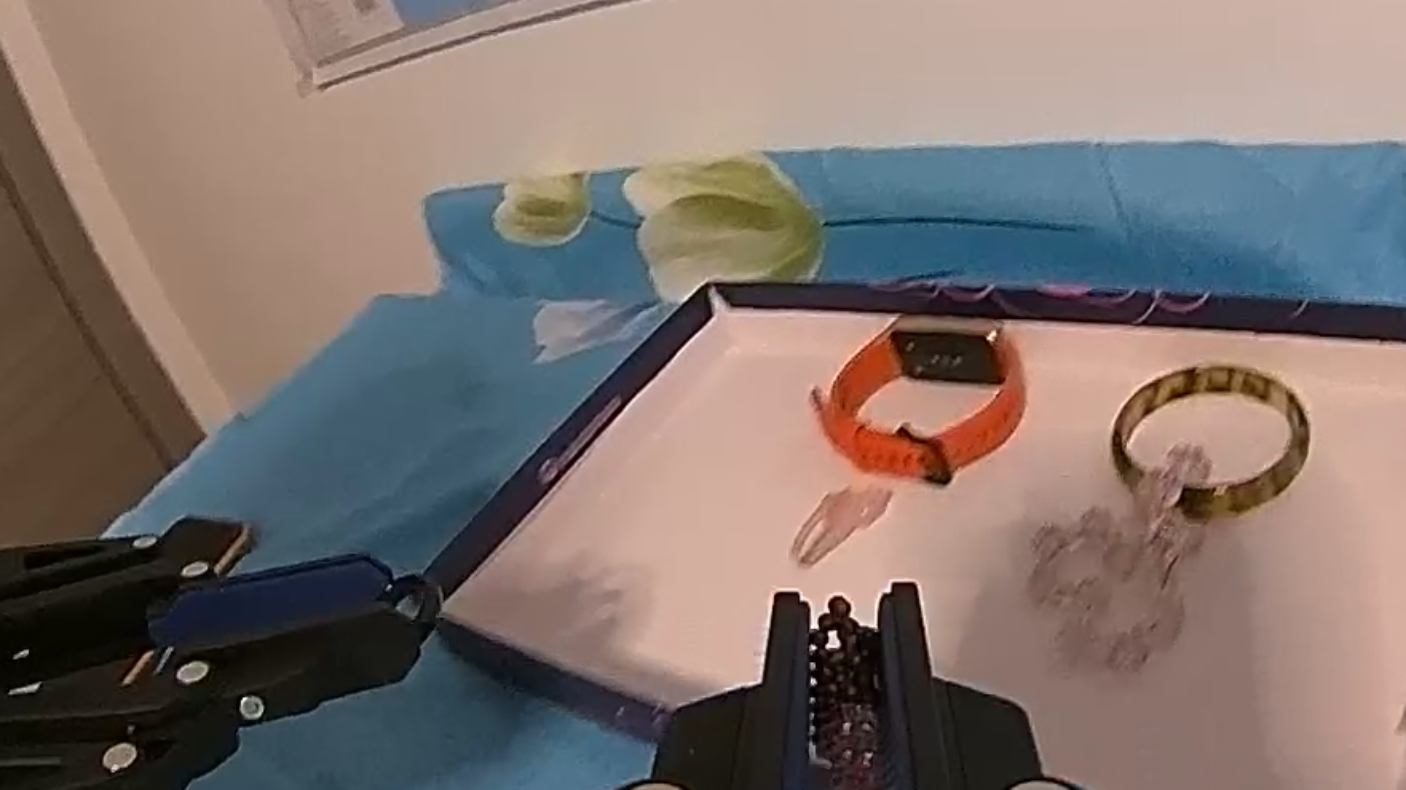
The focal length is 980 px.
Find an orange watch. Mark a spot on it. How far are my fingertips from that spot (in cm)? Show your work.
Where the fingertips would meet: pixel (843, 651), depth: about 12.9 cm
Orange watch: pixel (940, 353), depth: about 34.2 cm
Forward = object depth - fingertip depth = 34.2 - 12.9 = 21.3 cm
Right of the fingertips: about 3.6 cm
Down from the fingertips: about -4.6 cm
Distance = sqrt(forward^2 + right^2 + down^2) = sqrt(21.3^2 + 3.6^2 + (-4.6)^2) = 22.1 cm
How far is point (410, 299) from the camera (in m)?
0.586
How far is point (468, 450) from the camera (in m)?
0.413
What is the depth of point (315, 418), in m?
0.489
